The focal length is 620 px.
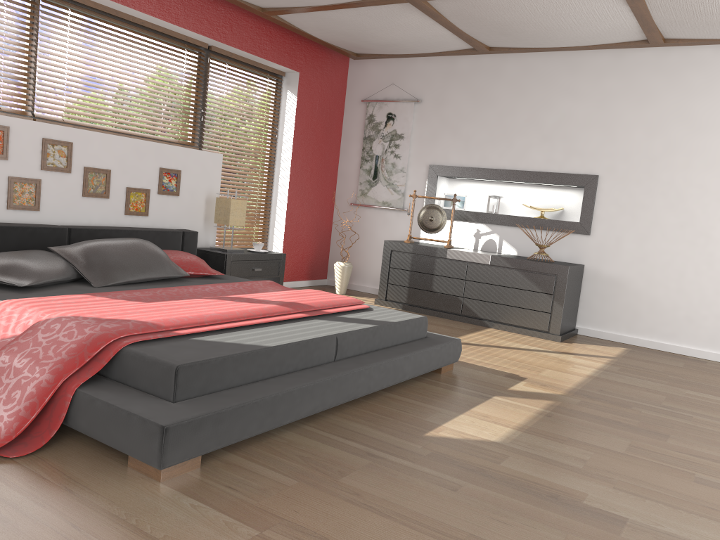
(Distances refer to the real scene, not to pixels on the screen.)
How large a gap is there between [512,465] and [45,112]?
3701mm

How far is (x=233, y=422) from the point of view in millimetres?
2091

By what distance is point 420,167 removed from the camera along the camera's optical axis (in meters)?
6.19

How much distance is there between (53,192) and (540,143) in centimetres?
394

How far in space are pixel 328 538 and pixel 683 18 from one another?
4.05 meters

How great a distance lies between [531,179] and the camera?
5.58 metres

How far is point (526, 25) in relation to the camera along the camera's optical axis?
4522 millimetres

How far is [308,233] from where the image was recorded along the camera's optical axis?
6.46 meters

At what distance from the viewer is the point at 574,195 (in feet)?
18.5

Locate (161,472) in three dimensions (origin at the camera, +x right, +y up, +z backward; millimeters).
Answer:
(-604, -614, -1895)

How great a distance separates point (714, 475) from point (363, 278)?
4424 mm

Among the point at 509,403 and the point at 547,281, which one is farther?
the point at 547,281

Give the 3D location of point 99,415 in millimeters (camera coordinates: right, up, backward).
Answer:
(-839, -468, -2009)

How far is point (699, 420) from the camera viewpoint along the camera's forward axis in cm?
319

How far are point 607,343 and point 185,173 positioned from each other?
12.0ft

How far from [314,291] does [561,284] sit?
7.24 ft

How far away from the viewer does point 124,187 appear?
14.6ft

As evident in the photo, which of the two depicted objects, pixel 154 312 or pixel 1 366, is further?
pixel 154 312

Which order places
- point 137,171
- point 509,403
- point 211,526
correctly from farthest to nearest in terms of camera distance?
point 137,171, point 509,403, point 211,526

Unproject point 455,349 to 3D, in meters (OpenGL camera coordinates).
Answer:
(0.55, -0.46, -3.60)

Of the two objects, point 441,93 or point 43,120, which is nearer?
point 43,120

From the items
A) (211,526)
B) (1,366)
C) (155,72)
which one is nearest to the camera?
(211,526)

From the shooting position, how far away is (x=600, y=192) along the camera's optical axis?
5279 millimetres
